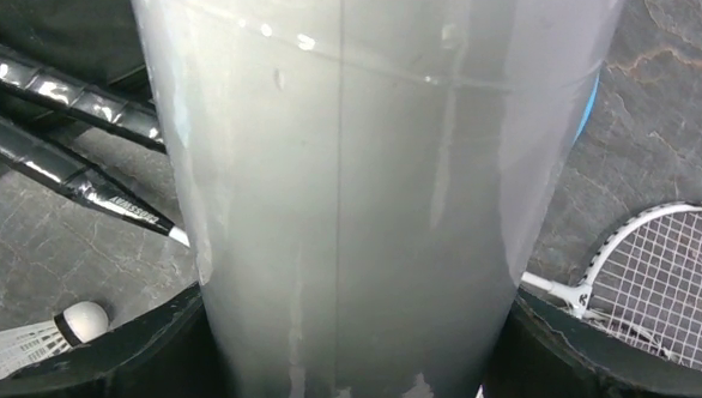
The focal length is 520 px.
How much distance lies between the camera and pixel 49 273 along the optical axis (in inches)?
12.96

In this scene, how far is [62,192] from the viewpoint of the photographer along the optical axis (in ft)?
0.937

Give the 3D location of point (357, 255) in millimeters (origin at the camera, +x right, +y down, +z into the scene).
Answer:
(1, 8, 69)

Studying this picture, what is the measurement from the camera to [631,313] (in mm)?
373

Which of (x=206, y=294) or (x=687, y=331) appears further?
(x=687, y=331)

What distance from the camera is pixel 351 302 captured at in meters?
0.076

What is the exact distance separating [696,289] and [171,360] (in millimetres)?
415

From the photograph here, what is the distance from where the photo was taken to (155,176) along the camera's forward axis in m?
0.334

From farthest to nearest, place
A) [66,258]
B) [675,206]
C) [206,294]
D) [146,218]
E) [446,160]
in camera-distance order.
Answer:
[675,206], [66,258], [146,218], [206,294], [446,160]

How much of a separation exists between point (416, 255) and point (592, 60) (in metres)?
0.034

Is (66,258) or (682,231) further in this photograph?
(682,231)

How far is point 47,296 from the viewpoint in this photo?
32.9 centimetres

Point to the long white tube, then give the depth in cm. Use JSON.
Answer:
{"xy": [349, 164], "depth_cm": 6.1}

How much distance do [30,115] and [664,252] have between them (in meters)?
0.432

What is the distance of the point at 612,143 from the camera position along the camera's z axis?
36.9 centimetres

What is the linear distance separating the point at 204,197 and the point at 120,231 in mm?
290

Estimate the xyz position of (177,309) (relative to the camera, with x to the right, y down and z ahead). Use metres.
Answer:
(-0.035, 0.022, 0.105)

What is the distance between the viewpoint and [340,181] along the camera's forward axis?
6.2cm
